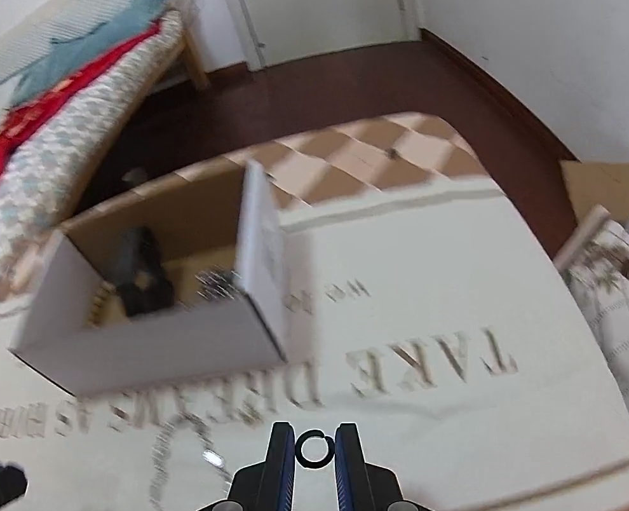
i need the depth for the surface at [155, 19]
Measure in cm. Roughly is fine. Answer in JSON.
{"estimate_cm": 140}

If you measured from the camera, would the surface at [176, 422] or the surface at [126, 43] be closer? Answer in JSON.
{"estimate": "surface at [176, 422]"}

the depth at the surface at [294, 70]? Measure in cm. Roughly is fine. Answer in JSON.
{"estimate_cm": 188}

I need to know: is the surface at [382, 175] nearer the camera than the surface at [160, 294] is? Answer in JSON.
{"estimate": false}

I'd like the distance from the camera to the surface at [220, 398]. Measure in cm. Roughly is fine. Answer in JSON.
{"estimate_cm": 22}

